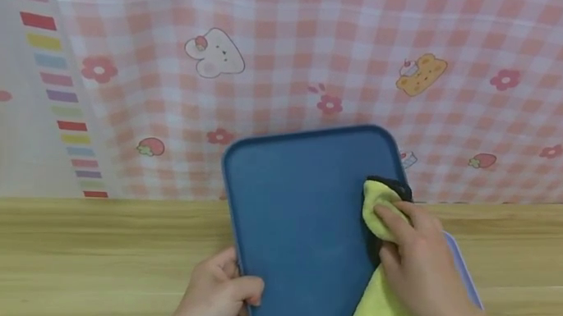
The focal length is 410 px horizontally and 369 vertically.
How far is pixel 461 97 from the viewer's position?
54.1 cm

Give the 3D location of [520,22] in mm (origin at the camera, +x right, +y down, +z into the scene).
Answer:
(280, -178, 450)

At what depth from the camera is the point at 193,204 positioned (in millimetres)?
700

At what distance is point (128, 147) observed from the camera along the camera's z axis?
0.605 meters

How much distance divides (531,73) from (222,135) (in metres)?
0.418

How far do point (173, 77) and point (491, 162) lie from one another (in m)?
0.491

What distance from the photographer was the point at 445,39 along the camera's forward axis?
0.470m

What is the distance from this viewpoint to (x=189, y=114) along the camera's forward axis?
22.08 inches

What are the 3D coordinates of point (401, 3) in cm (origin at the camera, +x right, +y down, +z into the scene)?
(12.9, -18.6, 42.7)

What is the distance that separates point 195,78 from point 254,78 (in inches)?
2.85

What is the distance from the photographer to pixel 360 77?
1.663 ft

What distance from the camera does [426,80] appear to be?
51.3cm

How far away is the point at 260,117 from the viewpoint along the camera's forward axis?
1.821 ft

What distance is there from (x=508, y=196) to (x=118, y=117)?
0.637 meters

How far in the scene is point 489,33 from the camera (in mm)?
466

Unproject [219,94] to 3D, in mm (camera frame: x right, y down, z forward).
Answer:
(-77, -90, 526)

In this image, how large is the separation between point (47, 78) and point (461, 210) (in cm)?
66.8

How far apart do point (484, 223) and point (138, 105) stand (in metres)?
0.591
